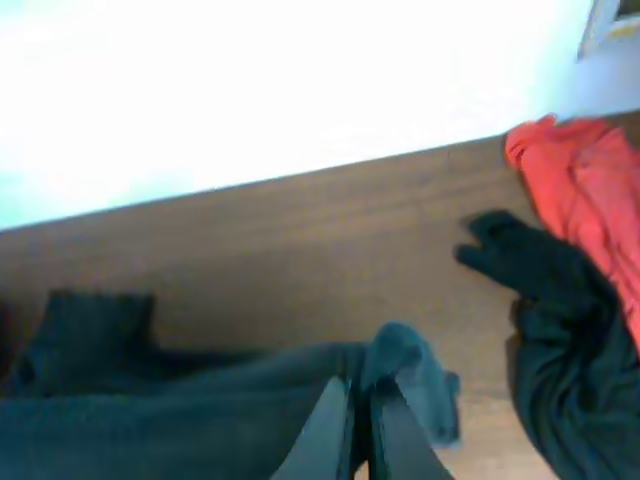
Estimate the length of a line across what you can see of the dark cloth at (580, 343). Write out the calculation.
Real span ≈ 13.6 cm
Edge pixels: (517, 368), (626, 325)
Apparent span = sqrt((626 - 517)^2 + (368 - 325)^2) = 117 px
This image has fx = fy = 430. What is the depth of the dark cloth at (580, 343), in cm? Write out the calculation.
Distance from the camera = focal length * real span / apparent span = 430 * 13.6 / 117 = 50.0 cm
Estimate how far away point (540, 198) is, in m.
0.65
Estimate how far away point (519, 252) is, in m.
0.60
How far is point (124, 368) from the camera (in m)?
0.63
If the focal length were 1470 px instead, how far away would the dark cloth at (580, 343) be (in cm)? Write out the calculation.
Distance from the camera = focal length * real span / apparent span = 1470 * 13.6 / 117 = 170.9 cm
